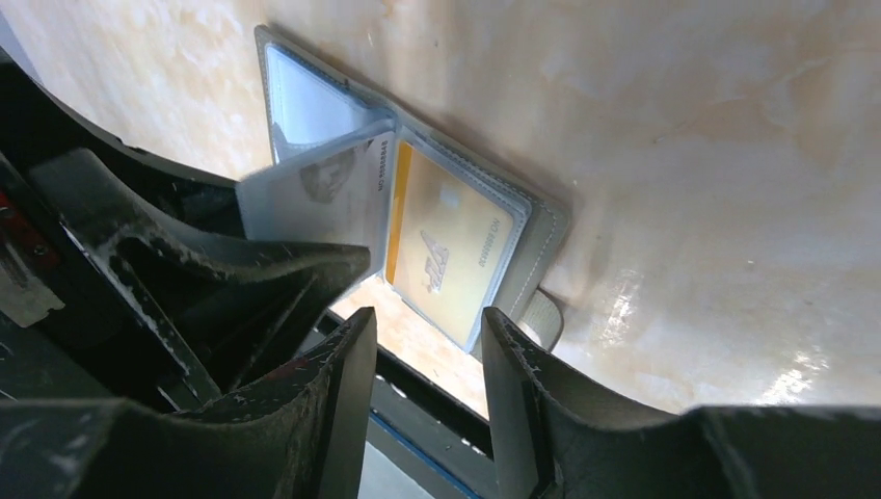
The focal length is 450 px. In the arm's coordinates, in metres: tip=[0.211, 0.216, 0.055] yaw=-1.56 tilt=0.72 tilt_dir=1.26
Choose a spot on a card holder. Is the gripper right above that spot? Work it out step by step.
Card holder: pixel (460, 231)
Going straight down, the gripper lands at: (492, 260)
Error right in the picture ≈ -0.016 m
Error up in the picture ≈ 0.007 m
Picture right, in the arm's axes = (cos(yaw), sin(yaw)) = (cos(-1.56), sin(-1.56)) = (0.011, -1.000)
Picture up, in the arm's axes = (-sin(yaw), cos(yaw)) = (1.000, 0.011)
Move = error right × picture right + error up × picture up = -0.016 × (0.011, -1.000) + 0.007 × (1.000, 0.011) = (0.007, 0.016) m
New position = tip + move = (0.211, 0.216) + (0.007, 0.016) = (0.218, 0.232) m
Distance to move = √(0.007² + 0.016²) = 0.017 m
Lined up (within 0.02 m)? 0.017 < 0.02, so yes
